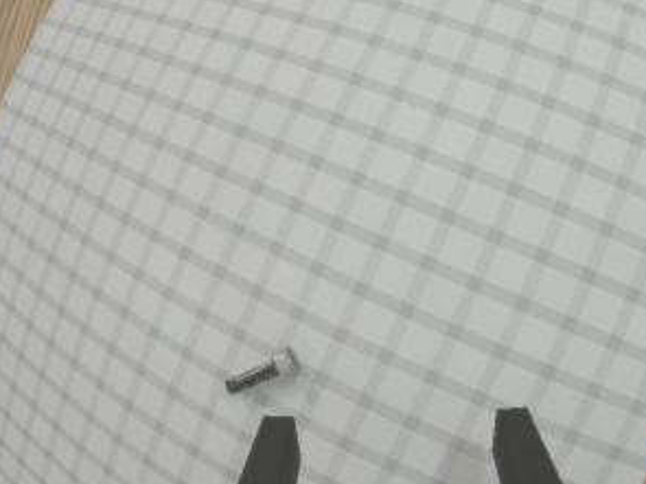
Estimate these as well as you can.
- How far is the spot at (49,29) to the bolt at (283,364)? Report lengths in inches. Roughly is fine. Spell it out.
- Seven inches.
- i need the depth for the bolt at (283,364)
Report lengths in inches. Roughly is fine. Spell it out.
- Six inches.
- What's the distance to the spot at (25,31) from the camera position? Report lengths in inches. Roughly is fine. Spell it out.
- Eight inches.
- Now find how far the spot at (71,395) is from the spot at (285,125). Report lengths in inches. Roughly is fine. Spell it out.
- Five inches.
